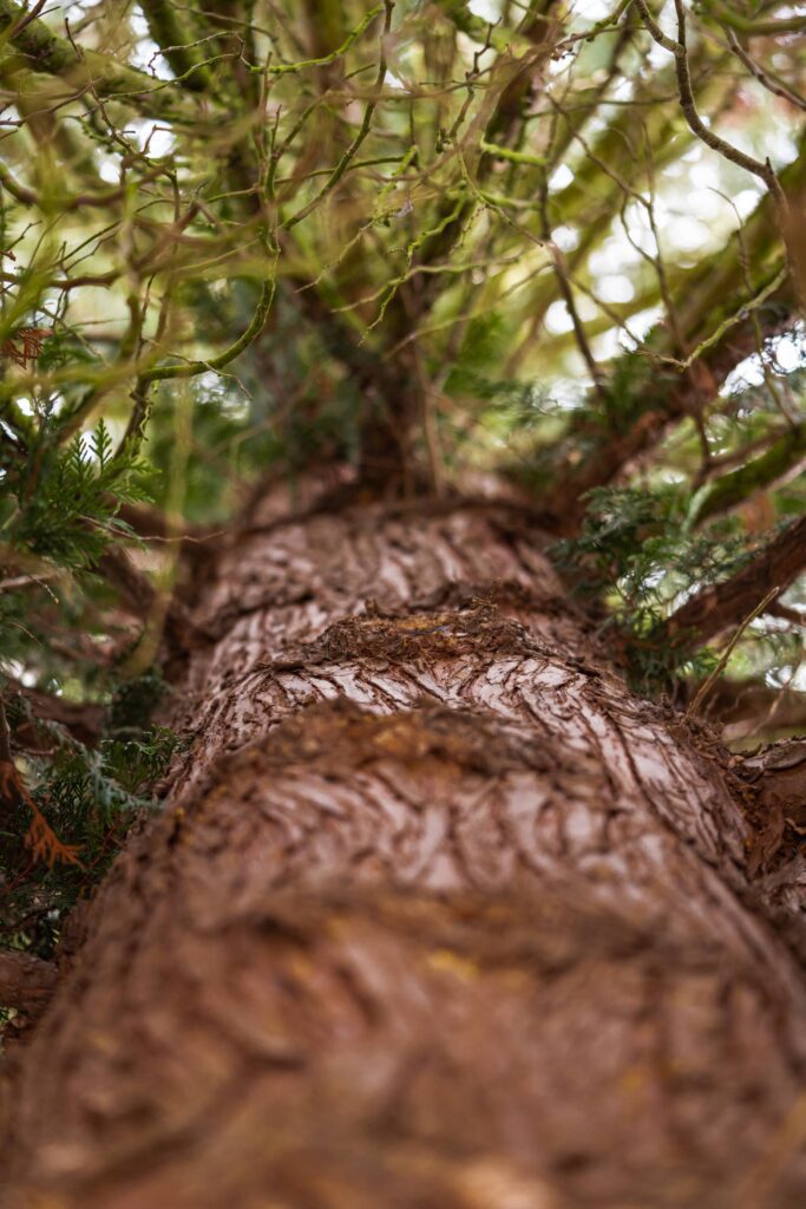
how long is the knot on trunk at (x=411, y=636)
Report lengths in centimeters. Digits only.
24.0

